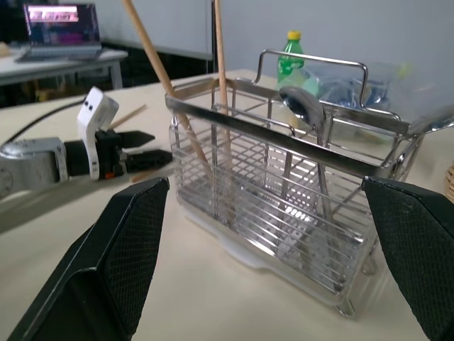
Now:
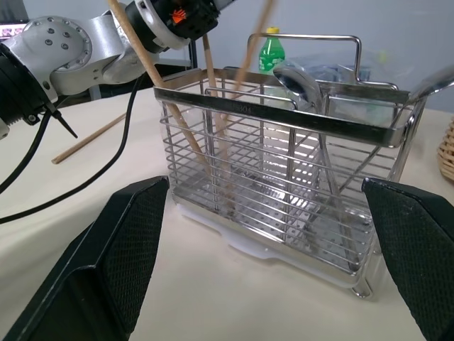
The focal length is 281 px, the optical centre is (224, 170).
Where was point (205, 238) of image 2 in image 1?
[203, 241]
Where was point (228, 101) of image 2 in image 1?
[232, 119]
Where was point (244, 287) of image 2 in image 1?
[233, 293]
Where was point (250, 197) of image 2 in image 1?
[247, 209]
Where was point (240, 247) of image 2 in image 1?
[234, 254]
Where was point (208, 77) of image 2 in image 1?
[219, 87]
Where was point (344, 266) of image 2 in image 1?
[329, 286]
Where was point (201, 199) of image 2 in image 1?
[203, 203]
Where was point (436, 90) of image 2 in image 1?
[434, 129]
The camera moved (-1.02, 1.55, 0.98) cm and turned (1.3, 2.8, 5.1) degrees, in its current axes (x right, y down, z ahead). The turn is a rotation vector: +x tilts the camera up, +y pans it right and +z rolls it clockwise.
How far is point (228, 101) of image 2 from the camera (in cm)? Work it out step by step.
Same point in image 1: (232, 119)
Lens distortion: small
Without the rotation = (232, 119) rotated by (-1.3, -2.8, -5.1) degrees = (214, 126)
Parallax in y = 126 − 101 = 25 px
Pixels from centre = 126 − 170 = -44 px
Depth = (focal length × move down − pixels from centre × move ahead) / parallax = (281 × 1.55 − (-44) × 0.98) / 25 = (435.55 − (-43.12)) / 25 = 478.67 / 25 = 19.1 cm
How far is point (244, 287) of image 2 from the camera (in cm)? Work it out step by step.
Same point in image 1: (233, 293)
Lens distortion: small
Without the rotation = (233, 293) rotated by (-1.3, -2.8, -5.1) degrees = (231, 300)
Parallax in x = 231 − 244 = -13 px
Pixels from centre = 231 − 224 = 7 px
Depth = (focal length × move right − pixels from centre × move ahead) / parallax = (281 × (-1.02) − 7 × 0.98) / (-13) = (-286.62 − 6.86) / (-13) = -293.48 / (-13) = 22.6 cm
